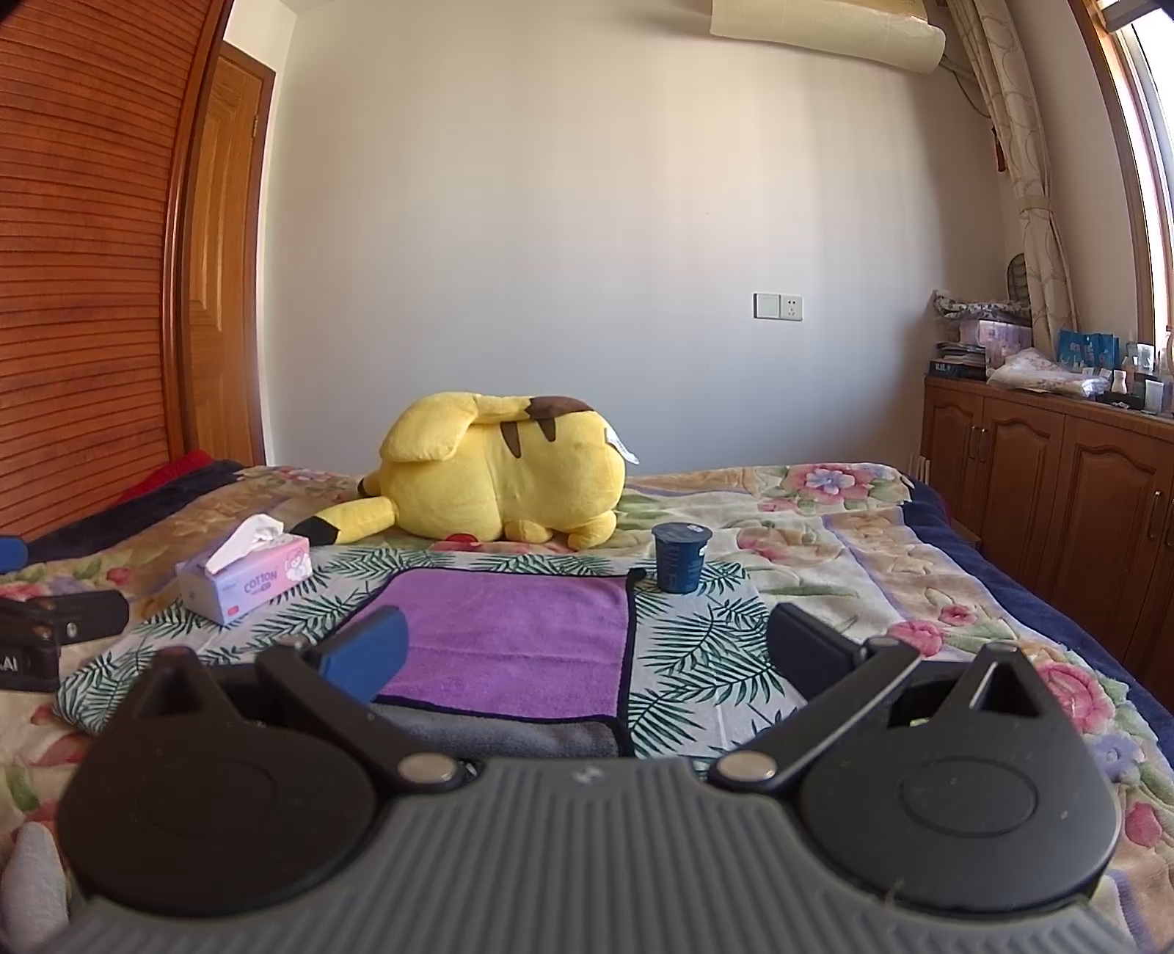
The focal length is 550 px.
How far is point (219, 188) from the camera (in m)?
1.397
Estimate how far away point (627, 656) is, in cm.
46.0
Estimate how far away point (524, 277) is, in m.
1.702
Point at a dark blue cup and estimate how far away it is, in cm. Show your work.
Location: (680, 556)
Endpoints: (681, 522), (681, 594)
Size in pixels = 594 − 522 = 72 px
Actual size ≈ 8.0 cm
Depth = focal length × actual size ÷ size in pixels = 550 × 8.0 ÷ 72 = 61.1 cm
